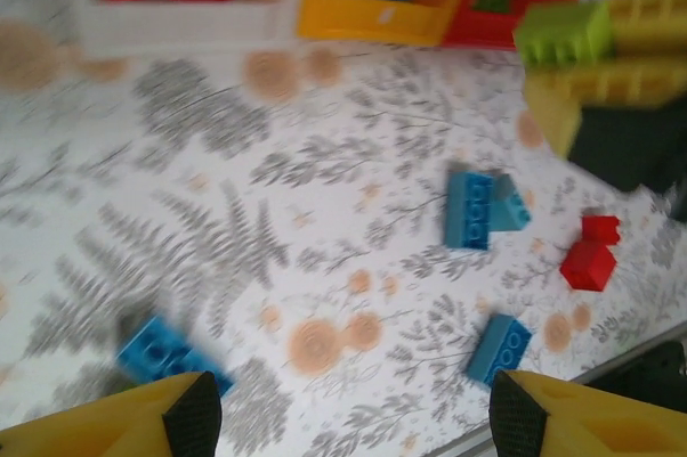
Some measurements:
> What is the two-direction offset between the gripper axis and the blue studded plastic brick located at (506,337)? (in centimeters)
Right: 13 centimeters, then down: 18 centimeters.
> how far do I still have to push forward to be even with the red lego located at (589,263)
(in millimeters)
Approximately 298 millimeters.
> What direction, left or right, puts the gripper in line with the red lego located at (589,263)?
Right.
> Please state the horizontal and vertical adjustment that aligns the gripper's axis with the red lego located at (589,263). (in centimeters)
Right: 23 centimeters, then down: 14 centimeters.
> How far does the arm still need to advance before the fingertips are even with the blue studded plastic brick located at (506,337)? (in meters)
Approximately 0.23 meters.
